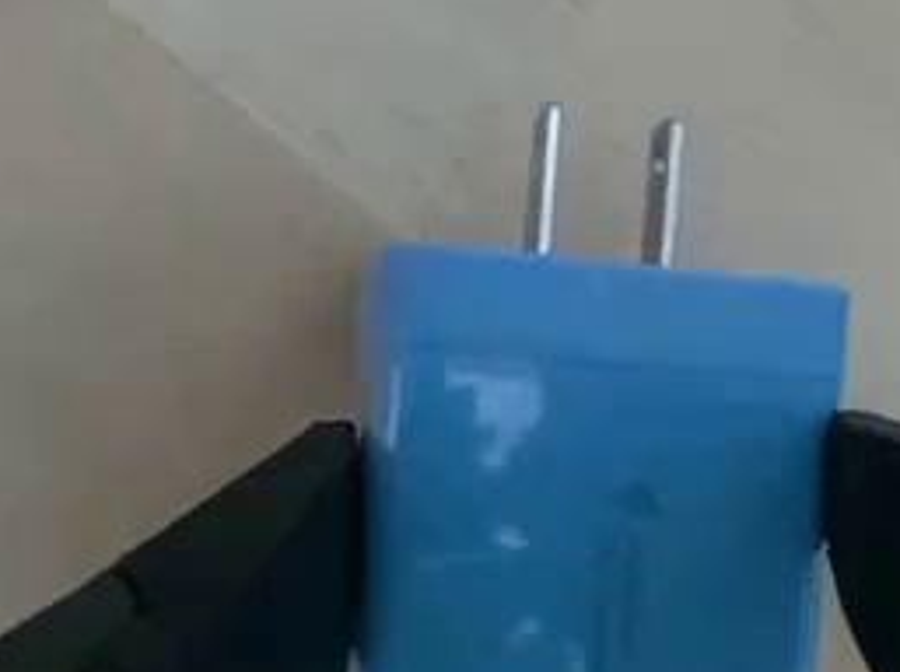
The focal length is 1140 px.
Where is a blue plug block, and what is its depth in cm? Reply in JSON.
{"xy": [590, 533], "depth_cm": 9.8}
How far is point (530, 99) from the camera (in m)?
0.129
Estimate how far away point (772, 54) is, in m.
0.134
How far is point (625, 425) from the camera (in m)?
0.099
